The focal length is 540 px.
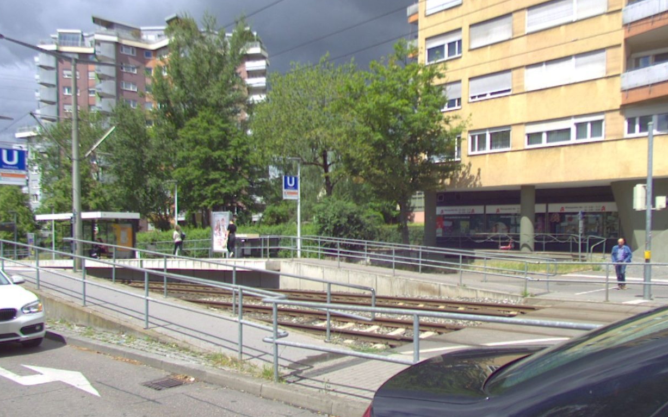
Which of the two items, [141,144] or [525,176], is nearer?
[525,176]

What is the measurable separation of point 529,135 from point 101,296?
22431 mm

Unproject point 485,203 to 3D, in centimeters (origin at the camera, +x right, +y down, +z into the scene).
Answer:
(906, -27, 3239)

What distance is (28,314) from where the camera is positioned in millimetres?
8080

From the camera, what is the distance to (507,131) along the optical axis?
93.5 feet

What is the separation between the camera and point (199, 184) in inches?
2187

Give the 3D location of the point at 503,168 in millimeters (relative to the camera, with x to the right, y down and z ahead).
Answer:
(8745, -1956, 27934)

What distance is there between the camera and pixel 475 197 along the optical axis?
3317 cm

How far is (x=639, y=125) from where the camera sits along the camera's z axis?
23633 mm

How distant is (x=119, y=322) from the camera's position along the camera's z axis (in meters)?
8.88

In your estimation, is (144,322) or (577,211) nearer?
(144,322)

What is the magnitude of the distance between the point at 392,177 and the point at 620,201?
1076cm

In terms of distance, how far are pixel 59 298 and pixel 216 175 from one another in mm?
43201

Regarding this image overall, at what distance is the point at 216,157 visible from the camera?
53090mm

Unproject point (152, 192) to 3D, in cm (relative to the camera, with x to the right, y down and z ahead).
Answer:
(-1864, -161, 5646)

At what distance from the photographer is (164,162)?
57.8 m

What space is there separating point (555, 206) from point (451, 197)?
21.6ft

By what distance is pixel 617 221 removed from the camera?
2773cm

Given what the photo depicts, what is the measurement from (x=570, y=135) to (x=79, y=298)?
74.6 ft

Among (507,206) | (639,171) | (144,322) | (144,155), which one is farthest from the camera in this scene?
(144,155)

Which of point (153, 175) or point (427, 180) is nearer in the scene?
point (427, 180)

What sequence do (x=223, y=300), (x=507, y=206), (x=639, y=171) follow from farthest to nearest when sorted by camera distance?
(x=507, y=206)
(x=639, y=171)
(x=223, y=300)

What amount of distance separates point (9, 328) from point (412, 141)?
21.1 m
